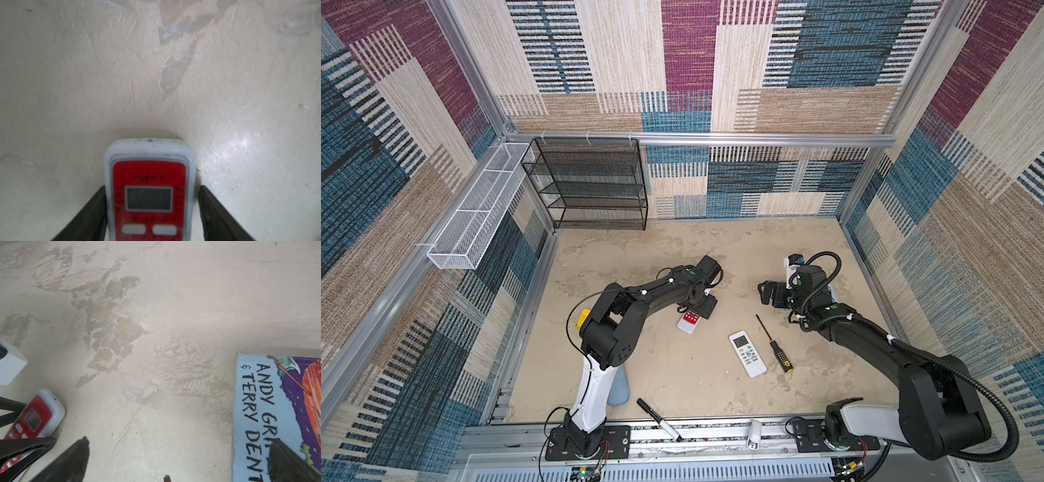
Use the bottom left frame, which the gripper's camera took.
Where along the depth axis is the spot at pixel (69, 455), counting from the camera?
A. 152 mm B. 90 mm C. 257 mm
B
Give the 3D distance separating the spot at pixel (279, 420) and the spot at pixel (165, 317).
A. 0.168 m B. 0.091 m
A
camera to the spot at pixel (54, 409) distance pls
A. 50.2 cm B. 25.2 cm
B
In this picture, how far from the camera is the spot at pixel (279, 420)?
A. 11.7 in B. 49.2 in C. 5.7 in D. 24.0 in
C
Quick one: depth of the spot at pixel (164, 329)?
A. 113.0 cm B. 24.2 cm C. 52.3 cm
B
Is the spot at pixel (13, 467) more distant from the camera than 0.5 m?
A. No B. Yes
A
